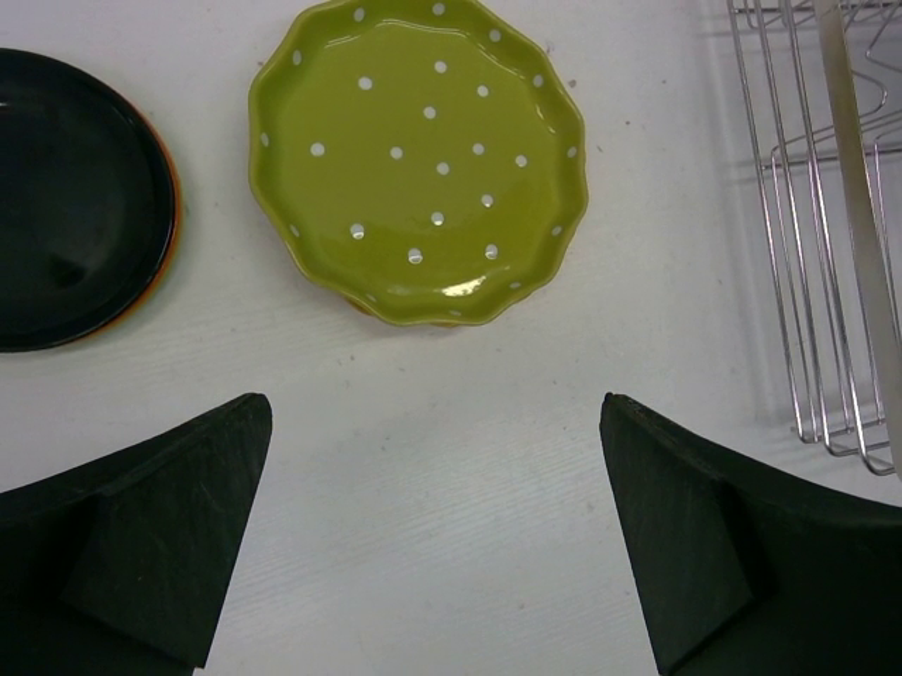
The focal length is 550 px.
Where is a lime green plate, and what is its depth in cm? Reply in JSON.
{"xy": [417, 155], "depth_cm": 31.1}
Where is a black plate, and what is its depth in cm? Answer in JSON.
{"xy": [89, 196], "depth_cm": 28.1}
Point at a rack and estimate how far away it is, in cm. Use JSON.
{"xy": [837, 330], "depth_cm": 39.9}
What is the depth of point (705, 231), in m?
0.385
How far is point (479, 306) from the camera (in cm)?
30.8
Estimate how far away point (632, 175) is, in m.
0.372
